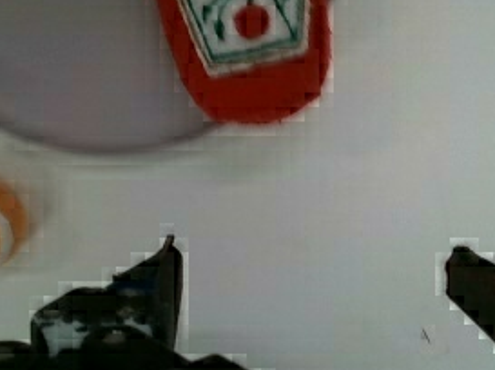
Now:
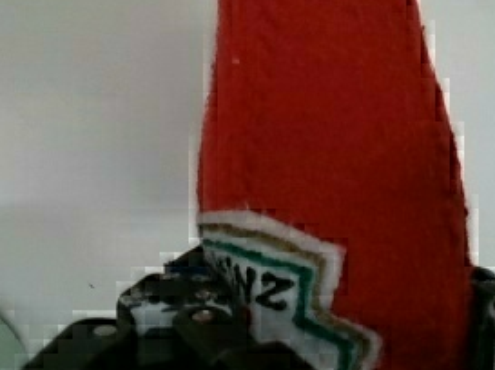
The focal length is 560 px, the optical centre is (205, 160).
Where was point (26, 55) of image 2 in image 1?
out of view
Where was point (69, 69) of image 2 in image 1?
out of view
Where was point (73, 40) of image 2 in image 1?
out of view
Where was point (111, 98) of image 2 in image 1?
out of view
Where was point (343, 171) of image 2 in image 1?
out of view
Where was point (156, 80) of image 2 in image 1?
out of view
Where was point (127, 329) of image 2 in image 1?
on the gripper
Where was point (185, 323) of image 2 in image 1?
on the gripper
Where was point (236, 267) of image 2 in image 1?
moved
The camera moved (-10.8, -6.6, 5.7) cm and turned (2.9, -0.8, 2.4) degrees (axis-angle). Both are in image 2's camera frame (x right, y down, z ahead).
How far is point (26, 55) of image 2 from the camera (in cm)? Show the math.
Match in image 1: out of view, so can't triangulate
Estimated depth ≈ 23.7 cm
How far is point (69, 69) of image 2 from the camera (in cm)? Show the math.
Match in image 1: out of view, so can't triangulate
Estimated depth ≈ 23.9 cm
